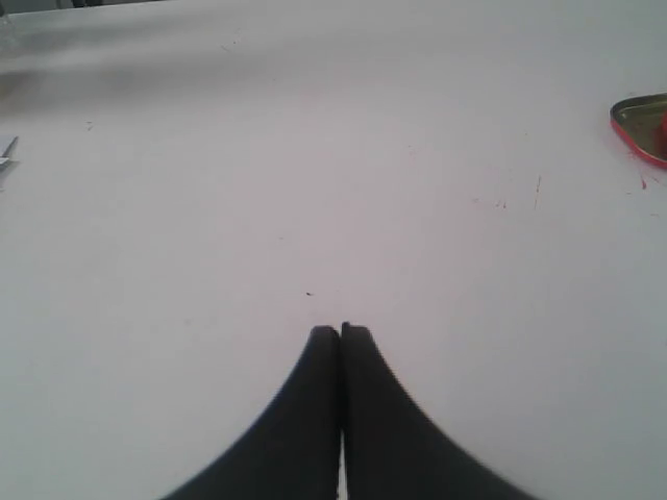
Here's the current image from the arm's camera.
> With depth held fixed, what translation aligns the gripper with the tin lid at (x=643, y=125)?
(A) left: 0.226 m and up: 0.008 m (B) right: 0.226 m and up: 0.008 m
(B) right: 0.226 m and up: 0.008 m
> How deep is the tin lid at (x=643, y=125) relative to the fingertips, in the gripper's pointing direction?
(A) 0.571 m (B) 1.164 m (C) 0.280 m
(C) 0.280 m
